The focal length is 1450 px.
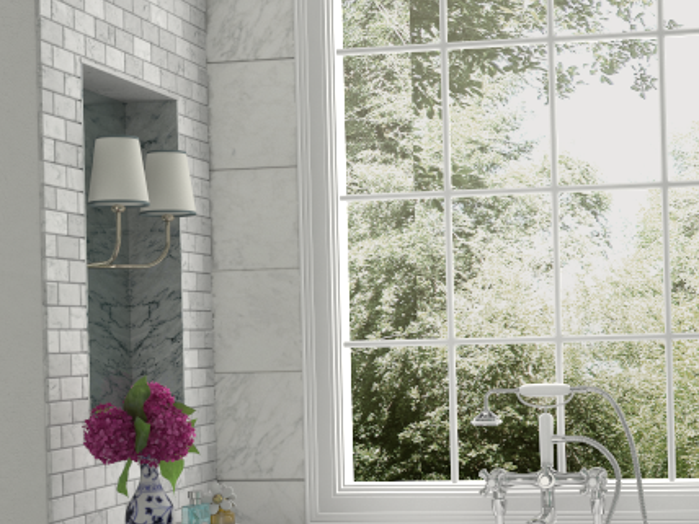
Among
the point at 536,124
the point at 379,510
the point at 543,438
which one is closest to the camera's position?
the point at 543,438

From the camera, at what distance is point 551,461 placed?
4.76 metres

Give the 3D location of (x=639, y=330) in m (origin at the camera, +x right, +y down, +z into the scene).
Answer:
(2.00, 0.47, 9.87)

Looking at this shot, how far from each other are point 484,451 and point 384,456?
73 centimetres

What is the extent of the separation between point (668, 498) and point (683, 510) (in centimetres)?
6

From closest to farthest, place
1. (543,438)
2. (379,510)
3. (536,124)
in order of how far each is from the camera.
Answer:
(543,438) → (379,510) → (536,124)

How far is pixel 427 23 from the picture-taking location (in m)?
10.4

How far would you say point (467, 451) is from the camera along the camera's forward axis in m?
10.2

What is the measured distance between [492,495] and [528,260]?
17.8 ft

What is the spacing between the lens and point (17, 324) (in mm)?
4159

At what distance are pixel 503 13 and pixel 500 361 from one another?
96.6 inches

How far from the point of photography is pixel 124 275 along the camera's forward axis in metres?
5.05

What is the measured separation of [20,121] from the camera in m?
4.18

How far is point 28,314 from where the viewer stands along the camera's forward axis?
4.15 metres

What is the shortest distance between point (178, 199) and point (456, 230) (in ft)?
18.4

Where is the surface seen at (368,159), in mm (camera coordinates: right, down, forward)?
(142, -734, 10473)

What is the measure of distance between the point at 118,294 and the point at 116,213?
554 mm

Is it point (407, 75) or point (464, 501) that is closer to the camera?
point (464, 501)

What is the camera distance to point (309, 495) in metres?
5.15

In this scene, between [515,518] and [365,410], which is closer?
[515,518]

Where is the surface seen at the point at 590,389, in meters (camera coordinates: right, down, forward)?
(0.80, 0.42, 4.74)

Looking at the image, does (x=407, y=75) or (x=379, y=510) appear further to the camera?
(x=407, y=75)

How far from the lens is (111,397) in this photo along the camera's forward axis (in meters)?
4.92
